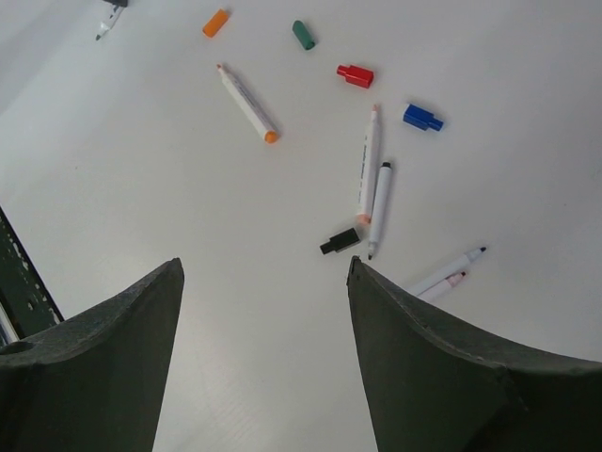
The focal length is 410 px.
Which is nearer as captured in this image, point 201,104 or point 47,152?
point 201,104

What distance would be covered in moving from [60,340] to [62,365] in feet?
0.06

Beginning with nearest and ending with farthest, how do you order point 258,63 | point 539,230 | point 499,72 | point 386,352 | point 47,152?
point 386,352 → point 539,230 → point 499,72 → point 258,63 → point 47,152

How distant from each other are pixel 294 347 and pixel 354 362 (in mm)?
50

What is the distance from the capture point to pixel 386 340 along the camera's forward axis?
106 mm

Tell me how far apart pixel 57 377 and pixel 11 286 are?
0.45m

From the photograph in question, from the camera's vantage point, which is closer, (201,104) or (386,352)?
(386,352)

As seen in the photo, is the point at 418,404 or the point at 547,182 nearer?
the point at 418,404

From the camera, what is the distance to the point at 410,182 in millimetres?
360

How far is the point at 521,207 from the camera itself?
1.109 ft

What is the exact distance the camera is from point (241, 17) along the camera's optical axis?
17.18 inches

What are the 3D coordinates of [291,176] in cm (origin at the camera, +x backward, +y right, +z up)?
(-38.2, -1.0, 4.6)

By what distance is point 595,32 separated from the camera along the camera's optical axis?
14.18 inches

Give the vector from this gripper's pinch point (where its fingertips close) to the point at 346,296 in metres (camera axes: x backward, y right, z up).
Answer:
(-0.198, 0.052, -0.042)

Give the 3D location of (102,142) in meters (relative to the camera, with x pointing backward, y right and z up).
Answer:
(-0.435, -0.222, 0.093)

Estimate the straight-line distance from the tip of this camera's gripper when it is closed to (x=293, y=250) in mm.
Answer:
216

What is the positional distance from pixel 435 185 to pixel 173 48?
0.32 metres

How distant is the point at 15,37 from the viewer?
0.50m

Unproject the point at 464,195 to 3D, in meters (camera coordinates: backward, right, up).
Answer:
(-0.349, 0.135, 0.026)

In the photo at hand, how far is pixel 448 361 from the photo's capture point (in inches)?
2.83

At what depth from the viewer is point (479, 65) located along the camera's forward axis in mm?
372

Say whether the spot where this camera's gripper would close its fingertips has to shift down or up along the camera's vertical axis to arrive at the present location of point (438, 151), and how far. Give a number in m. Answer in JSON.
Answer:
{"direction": "up", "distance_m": 0.082}

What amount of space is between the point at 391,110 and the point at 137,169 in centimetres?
26.3

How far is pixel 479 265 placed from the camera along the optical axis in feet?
1.09

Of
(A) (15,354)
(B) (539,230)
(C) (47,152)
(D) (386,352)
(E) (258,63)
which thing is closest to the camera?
(A) (15,354)

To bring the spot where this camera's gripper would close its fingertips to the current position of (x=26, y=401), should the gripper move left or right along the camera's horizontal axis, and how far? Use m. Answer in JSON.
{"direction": "left", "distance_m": 0.023}

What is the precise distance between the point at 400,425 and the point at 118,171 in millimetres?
407
